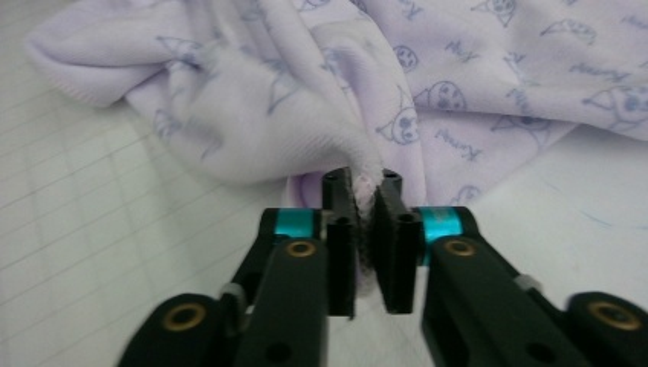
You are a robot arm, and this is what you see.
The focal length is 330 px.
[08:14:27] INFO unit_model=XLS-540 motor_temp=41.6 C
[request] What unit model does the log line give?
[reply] The unit model is XLS-540.
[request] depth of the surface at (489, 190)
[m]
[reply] Looks like 0.171 metres.
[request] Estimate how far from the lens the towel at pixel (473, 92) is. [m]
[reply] The towel at pixel (473, 92) sits about 0.183 metres away.
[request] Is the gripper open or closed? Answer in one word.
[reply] Closed
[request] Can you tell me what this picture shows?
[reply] A black gripper with teal bands is pinching a pale lavender cloth printed with small blue drawings, above a white surface with grid lines on part of it.
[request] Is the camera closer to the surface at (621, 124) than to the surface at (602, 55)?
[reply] yes
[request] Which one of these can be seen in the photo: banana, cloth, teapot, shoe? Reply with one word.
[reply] Cloth
